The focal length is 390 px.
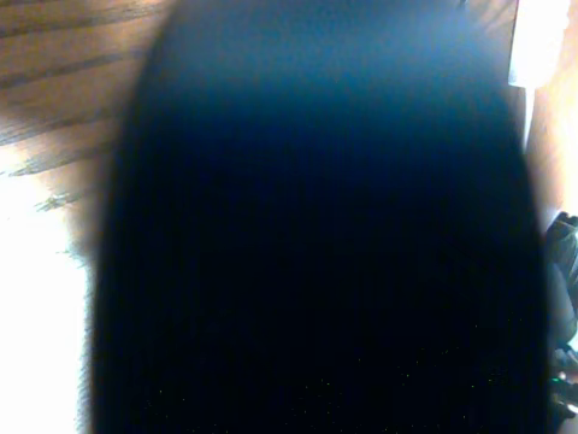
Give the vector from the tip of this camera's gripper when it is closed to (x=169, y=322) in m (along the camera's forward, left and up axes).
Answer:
(0.025, 0.034, 0.001)

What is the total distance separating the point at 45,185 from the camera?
0.128 metres

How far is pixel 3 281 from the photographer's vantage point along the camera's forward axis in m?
0.128

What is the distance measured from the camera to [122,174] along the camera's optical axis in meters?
0.145

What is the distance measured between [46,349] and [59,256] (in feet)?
0.125

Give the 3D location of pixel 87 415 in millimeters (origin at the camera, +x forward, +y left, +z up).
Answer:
(165, 87, -85)

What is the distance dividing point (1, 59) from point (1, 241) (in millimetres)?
56

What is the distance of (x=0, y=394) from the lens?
139 mm

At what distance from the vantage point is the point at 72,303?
0.147 m

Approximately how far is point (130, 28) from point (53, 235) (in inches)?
3.01

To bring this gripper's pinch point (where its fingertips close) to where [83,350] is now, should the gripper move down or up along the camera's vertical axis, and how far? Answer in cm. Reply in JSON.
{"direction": "down", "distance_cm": 2.0}

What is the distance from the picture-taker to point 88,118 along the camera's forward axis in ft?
0.429

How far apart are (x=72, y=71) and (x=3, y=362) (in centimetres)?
10.5

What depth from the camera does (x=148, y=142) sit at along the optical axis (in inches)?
5.79

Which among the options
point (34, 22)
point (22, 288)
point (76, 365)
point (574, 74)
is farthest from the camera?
point (574, 74)

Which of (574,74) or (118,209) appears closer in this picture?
(118,209)

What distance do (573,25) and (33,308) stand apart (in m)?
0.596

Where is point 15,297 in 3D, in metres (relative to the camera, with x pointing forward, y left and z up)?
(0.132, 0.095, -0.028)

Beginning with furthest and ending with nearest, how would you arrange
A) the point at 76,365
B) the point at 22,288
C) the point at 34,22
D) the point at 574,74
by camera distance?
the point at 574,74 > the point at 76,365 > the point at 22,288 > the point at 34,22

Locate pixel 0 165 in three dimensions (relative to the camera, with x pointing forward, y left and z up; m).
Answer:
(0.117, 0.089, 0.016)

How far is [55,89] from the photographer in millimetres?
121

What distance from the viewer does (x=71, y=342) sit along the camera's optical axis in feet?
0.498

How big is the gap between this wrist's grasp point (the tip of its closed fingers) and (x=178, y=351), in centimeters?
4.2

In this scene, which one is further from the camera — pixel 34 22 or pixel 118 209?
pixel 118 209

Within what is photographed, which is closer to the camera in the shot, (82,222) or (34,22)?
(34,22)

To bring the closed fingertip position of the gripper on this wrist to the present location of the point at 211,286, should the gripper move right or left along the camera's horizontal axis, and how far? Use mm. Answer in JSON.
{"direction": "left", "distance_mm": 21}

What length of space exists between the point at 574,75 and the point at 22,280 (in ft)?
2.151
